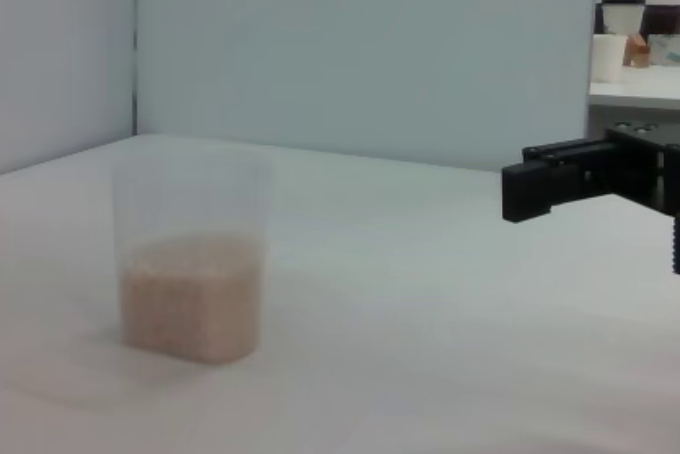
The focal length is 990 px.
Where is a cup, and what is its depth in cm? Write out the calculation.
Location: (193, 198)
Opposite edges: (116, 245), (265, 256)
Size in the image = sqrt((265 - 116)^2 + (256 - 245)^2) = 149 px
Real size ≈ 6.4 cm
Distance = focal length * real size / size in the image = 990 * 6.4 / 149 = 42.5 cm
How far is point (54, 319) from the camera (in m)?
0.454
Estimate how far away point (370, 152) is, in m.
0.826
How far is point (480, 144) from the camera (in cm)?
78.9
